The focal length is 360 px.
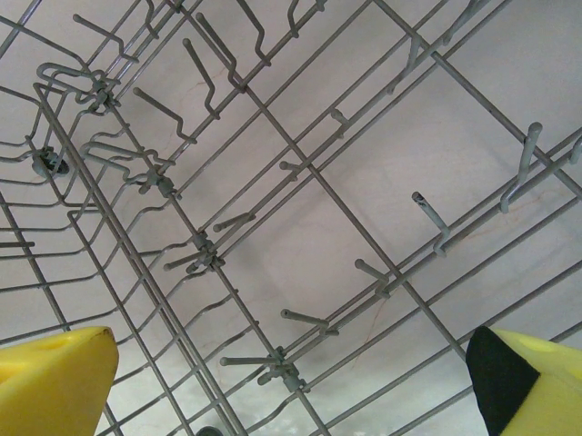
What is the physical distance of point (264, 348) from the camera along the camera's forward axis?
11.72 inches

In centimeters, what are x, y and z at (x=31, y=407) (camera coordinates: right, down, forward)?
(-4.8, 3.5, 6.6)

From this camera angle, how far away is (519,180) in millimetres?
195

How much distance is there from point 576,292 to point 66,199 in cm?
46.8

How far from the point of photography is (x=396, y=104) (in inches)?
10.56

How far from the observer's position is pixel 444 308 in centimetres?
25.0

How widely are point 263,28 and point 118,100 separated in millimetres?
175

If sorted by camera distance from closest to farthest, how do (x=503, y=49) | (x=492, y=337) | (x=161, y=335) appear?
(x=492, y=337)
(x=503, y=49)
(x=161, y=335)

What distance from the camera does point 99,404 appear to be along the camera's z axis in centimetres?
8.8

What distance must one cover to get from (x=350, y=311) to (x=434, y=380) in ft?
0.242

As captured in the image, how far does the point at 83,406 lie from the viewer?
0.081 m

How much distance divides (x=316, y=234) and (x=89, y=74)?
0.266m

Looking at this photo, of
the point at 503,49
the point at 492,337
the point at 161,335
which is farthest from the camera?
the point at 161,335

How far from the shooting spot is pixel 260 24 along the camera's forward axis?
0.964ft

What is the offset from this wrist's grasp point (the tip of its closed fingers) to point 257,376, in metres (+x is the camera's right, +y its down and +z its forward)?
(-0.028, 0.099, 0.203)

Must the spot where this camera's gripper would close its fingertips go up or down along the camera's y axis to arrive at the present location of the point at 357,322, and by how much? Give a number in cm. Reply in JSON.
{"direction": "down", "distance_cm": 4.6}

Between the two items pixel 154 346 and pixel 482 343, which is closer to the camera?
pixel 482 343

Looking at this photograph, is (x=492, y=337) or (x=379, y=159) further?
(x=379, y=159)

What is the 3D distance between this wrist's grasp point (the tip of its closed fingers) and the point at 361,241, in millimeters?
189

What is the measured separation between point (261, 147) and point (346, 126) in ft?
0.272

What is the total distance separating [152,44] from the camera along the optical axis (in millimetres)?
350

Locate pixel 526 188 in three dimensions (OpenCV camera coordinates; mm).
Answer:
(138, -17, 205)

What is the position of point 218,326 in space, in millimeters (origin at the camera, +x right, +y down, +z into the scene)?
(-62, 96, 313)

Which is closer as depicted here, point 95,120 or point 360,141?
point 360,141

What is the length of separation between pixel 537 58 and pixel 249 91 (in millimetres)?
203

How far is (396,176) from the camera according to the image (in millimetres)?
266

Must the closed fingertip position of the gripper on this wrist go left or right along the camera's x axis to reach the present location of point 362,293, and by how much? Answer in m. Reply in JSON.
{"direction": "right", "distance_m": 0.054}
